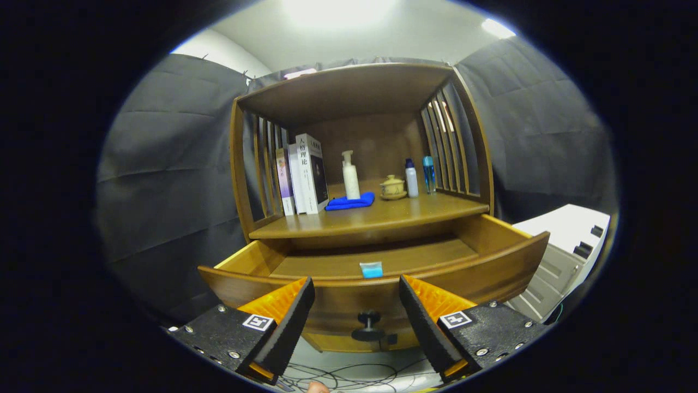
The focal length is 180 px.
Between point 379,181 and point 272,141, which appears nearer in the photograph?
point 272,141

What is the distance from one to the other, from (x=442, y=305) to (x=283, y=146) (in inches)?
26.88

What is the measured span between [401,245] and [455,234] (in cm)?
15.6

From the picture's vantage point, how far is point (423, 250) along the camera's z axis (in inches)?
15.42

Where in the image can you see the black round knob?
[368, 323]

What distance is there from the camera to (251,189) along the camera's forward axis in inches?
35.92

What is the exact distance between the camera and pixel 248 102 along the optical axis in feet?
1.07

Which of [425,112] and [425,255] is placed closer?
[425,255]

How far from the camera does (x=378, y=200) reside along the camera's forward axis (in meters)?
0.56

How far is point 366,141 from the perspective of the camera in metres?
0.62

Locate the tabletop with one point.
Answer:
[376,216]

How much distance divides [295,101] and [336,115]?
197 millimetres

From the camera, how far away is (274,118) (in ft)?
1.56

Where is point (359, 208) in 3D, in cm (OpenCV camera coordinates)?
(1.6, 1.4, 49.0)

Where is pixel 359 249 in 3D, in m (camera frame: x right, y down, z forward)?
(0.016, 0.140, 0.466)

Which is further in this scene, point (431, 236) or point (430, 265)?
point (431, 236)

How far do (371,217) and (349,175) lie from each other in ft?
0.72

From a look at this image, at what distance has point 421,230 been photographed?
1.510 ft

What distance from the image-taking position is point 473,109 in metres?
0.25

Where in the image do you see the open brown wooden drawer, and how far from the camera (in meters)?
(490,267), 0.135 meters
